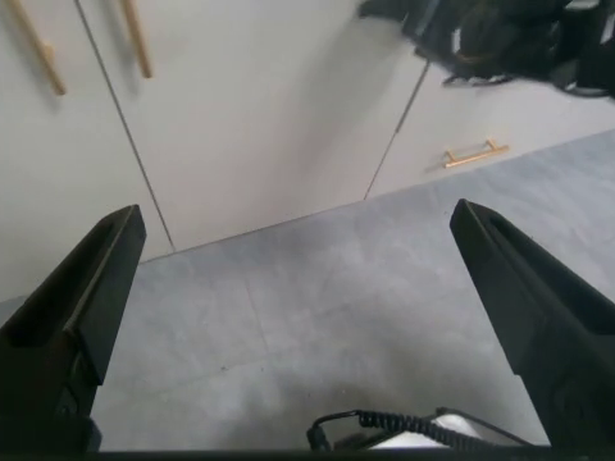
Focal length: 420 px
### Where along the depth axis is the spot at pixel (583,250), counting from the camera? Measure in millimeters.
1004 millimeters

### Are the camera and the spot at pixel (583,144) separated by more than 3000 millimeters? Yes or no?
No

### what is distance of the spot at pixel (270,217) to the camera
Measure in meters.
0.812 meters

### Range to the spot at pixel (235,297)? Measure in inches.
33.5 inches

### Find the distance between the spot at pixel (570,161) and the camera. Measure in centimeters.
111.1 centimeters

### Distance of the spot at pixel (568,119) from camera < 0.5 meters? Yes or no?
No

